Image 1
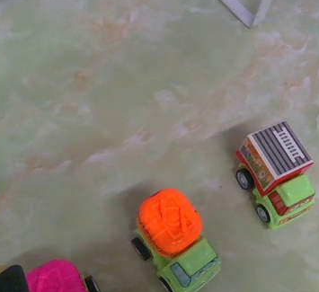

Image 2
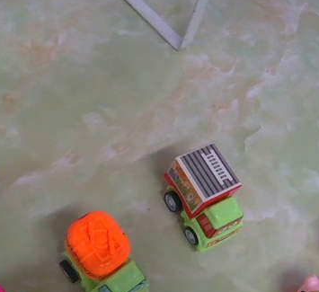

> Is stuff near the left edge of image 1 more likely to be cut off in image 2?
Yes.
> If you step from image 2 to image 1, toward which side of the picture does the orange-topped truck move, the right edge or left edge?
Right edge.
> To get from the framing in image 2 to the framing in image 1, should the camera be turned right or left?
Left.
